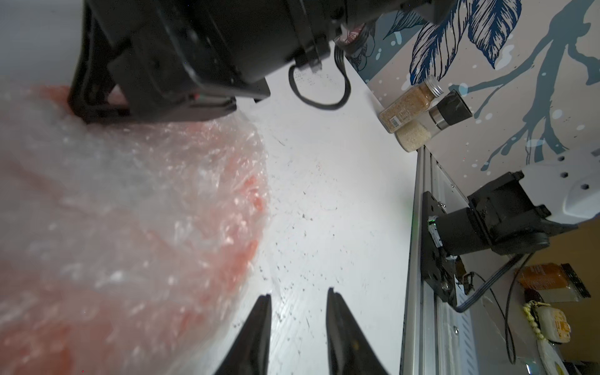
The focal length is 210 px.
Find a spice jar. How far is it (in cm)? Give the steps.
Pixel: (411, 104)
Edges: (404, 94), (419, 114)
Size in pixels = √((419 - 404)² + (114 - 94)²) = 25 px
Real size ≈ 4.8 cm
Depth = focal length × real size / size in pixels = 210 × 4.8 / 25 = 40.3 cm
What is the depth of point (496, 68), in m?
0.465
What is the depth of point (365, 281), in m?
0.223
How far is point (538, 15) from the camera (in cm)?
40.6
